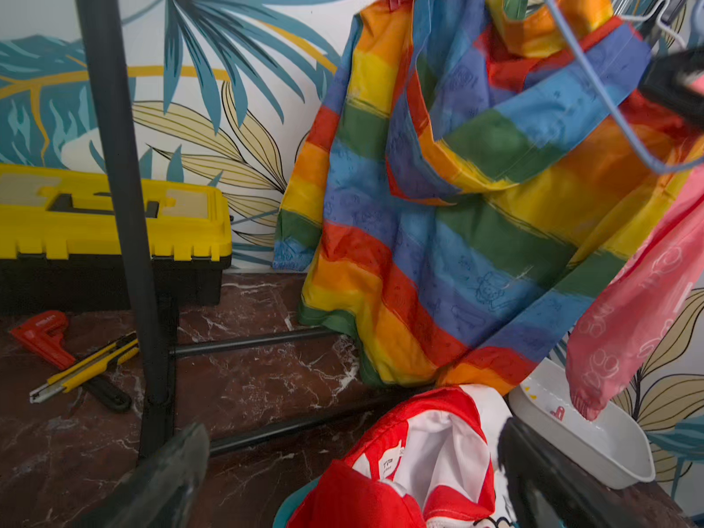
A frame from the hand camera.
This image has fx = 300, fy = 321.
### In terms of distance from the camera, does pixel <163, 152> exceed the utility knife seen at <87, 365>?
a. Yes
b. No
a.

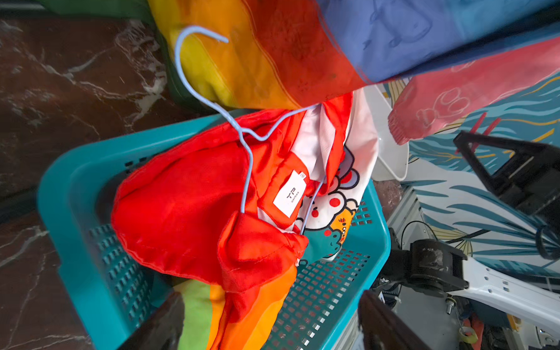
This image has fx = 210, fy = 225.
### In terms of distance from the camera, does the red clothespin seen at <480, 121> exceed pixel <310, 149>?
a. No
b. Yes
b.

